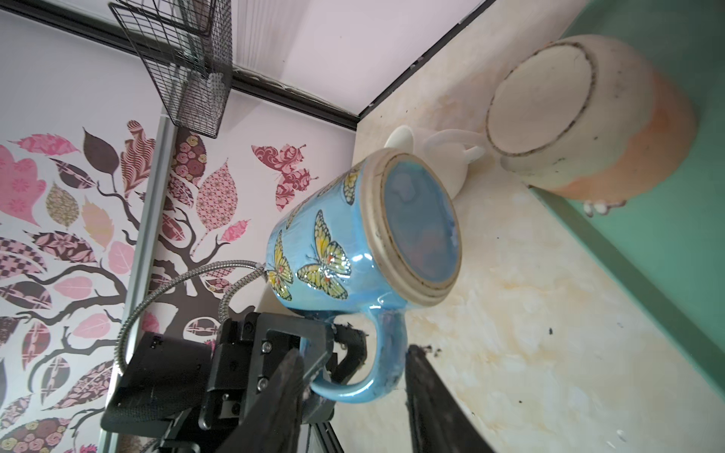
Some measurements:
Q: lateral offset of the handle located at x=378, y=382 from the end effector's fingertips. Report lengths in cm.
Answer:
1.3 centimetres to the right.
How much left-right adjustment before the fingers are lined up with the blue butterfly mug located at x=363, y=250 (cm)?
Answer:
0.6 centimetres to the right.
In which direction and by how much should the end effector translate sideways to align with the green tray located at x=640, y=238 (cm)?
Answer:
20.4 centimetres to the right.
Robot, how far up or down in your own frame do you need to shift to line up with the blue butterfly mug located at x=363, y=250 (cm)?
Answer:
2.6 centimetres up.
Is the green tray located at x=640, y=238 beyond where the jaws end up after a 4.9 centimetres advance along their pointing direction? Yes or no?
Answer:
Yes.
How far should I advance the hand so its fingertips are level with the handle located at x=378, y=382 (cm)?
Answer:
0.9 centimetres.
